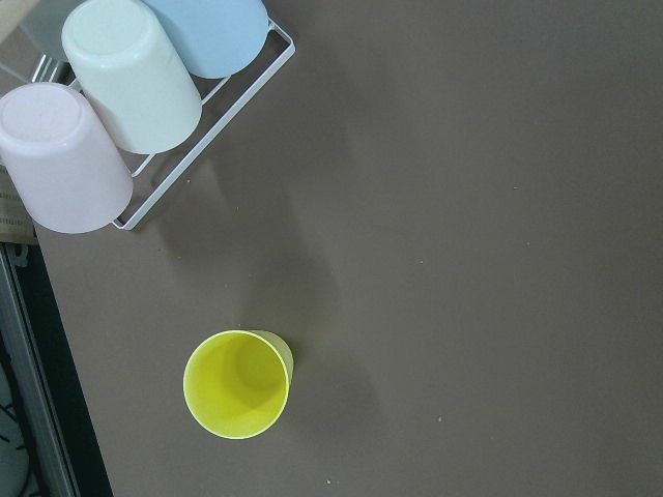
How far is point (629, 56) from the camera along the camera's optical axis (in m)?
0.404

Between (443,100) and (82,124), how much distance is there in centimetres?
28.3

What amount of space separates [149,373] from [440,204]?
29.4cm

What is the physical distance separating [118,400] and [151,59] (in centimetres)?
29.6

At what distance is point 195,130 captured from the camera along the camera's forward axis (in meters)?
0.432

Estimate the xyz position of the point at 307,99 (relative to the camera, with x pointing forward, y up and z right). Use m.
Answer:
(0.427, 0.134, -0.022)

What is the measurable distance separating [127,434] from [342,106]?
0.346 metres

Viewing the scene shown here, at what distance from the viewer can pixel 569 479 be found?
38.9cm

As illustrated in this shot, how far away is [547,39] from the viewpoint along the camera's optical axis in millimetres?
411

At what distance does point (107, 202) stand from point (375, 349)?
23.7cm

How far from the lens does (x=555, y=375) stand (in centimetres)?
39.5

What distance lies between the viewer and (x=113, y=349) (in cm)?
43.0

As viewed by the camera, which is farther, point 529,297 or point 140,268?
point 140,268

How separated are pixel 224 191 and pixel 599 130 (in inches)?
12.77

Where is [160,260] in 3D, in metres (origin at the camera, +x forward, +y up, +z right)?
(0.431, -0.008, -0.154)

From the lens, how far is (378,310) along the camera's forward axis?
0.411 metres

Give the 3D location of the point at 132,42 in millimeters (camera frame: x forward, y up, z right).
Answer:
(278, 120, -115)

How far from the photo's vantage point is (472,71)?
16.34 inches

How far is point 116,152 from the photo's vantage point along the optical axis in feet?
1.071

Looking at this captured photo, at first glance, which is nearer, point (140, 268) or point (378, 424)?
point (378, 424)
